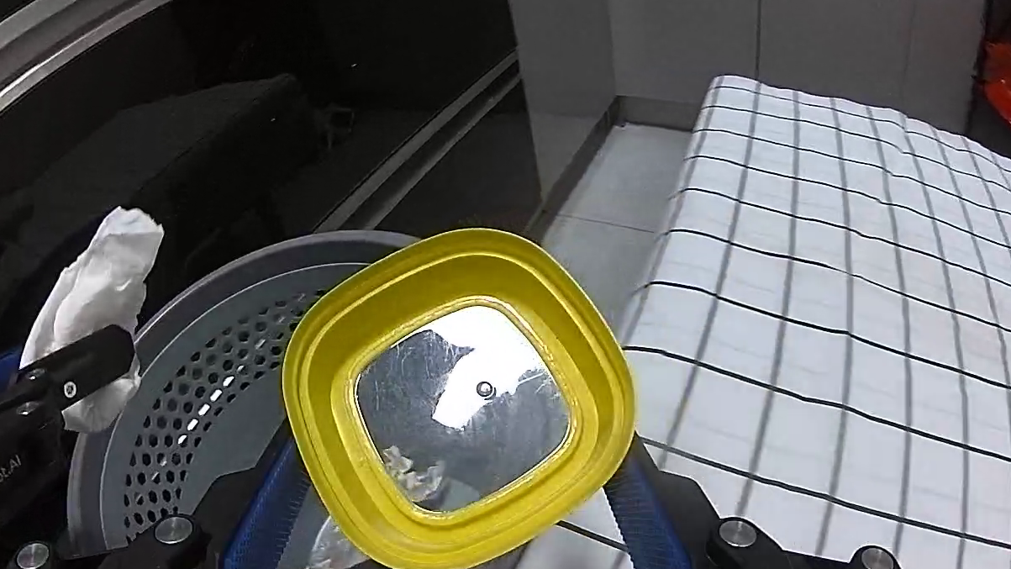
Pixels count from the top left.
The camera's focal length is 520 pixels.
[INFO] the yellow square-rimmed lid at pixel (459,392) est. width: 7.2 centimeters
[INFO] estimated depth of the white checked cloth at pixel (874,328): 20.9 centimeters
[INFO] farther target (the grey perforated trash basket at pixel (207,408), the yellow square-rimmed lid at pixel (459,392)): The grey perforated trash basket
